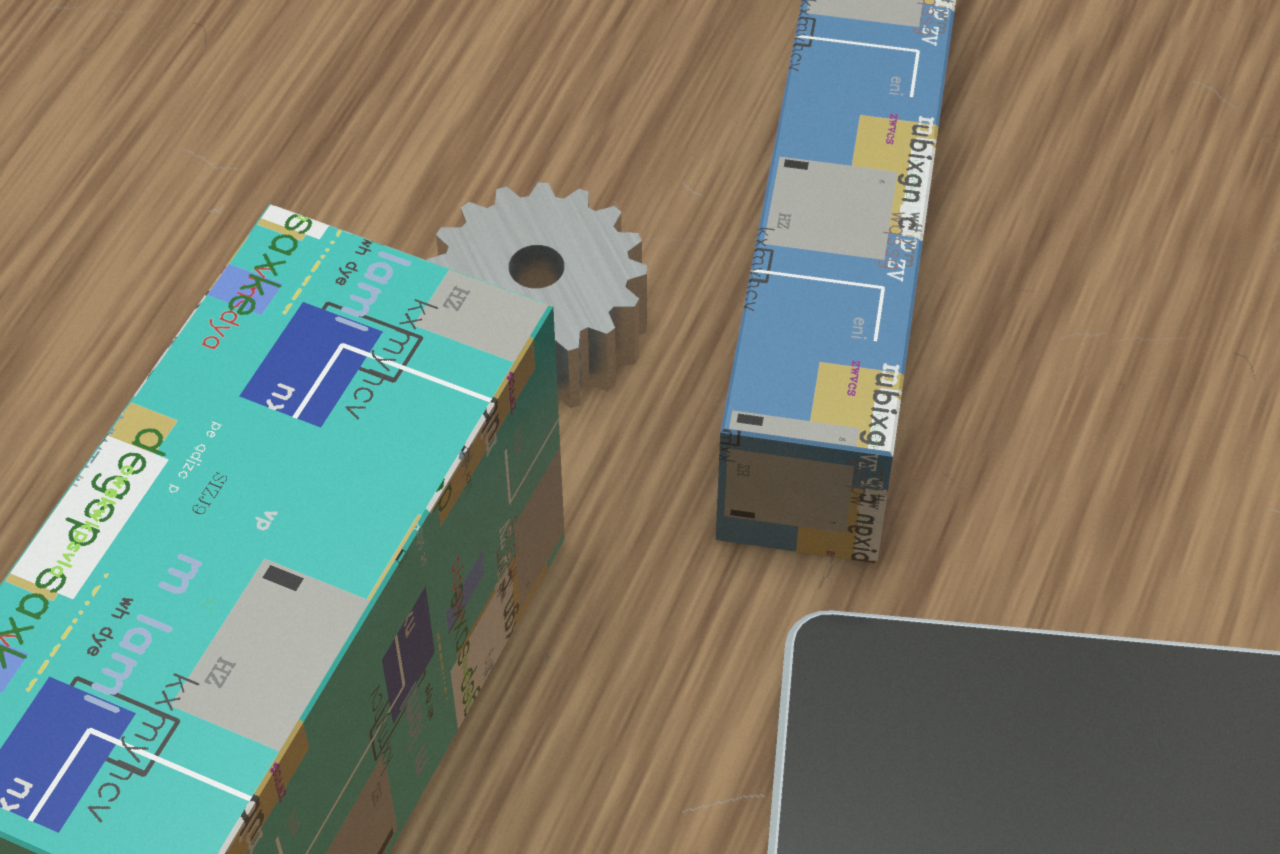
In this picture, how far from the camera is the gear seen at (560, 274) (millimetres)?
614
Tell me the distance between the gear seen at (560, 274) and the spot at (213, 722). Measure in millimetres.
194
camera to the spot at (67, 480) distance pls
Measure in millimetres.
597
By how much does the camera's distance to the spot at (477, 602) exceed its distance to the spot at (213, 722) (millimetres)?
81
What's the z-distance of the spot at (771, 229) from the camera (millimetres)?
582
